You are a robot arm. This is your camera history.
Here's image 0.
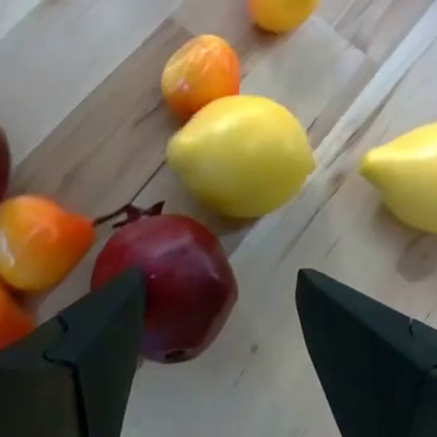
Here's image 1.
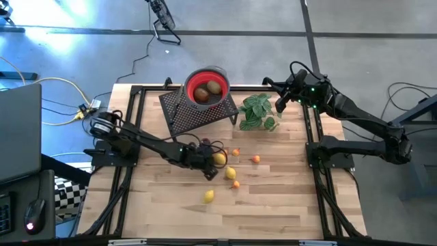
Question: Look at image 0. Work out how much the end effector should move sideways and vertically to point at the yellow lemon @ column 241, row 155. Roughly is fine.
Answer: Right by 1 centimetre, up by 3 centimetres

